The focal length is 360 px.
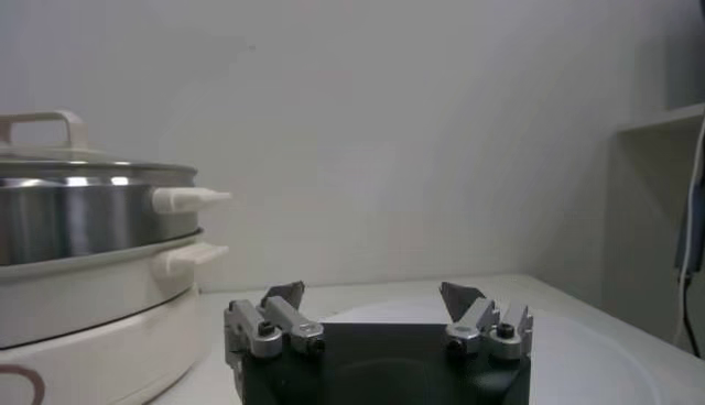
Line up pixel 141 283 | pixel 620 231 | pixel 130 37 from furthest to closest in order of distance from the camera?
pixel 620 231
pixel 130 37
pixel 141 283

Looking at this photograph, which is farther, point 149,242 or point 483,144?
point 483,144

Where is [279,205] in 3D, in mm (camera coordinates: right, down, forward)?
(-148, 2, 692)

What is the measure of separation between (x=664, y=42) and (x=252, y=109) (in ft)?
2.701

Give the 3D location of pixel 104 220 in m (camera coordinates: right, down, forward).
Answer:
(-0.204, 0.013, 0.289)

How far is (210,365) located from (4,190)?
10.26 inches

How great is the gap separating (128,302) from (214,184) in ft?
1.314

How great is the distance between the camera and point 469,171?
71.3 centimetres

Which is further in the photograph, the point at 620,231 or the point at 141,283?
the point at 620,231

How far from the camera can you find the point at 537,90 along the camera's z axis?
27.89 inches

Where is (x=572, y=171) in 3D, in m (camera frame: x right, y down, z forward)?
(0.438, -0.067, 0.728)

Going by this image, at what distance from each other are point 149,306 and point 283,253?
1.220 ft

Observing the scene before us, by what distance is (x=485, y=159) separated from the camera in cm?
71.3

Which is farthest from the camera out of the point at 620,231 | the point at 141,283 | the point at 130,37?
the point at 620,231

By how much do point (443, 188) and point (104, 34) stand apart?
69.9 cm

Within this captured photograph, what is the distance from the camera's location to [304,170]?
0.691 metres

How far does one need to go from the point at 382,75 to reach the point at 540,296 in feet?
1.577

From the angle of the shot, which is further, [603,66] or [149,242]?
[603,66]

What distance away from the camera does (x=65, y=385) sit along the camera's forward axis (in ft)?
0.900

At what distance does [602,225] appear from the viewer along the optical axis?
74.3 cm

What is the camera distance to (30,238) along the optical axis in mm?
259

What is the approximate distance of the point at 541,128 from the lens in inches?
28.19

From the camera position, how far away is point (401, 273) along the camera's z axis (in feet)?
2.351
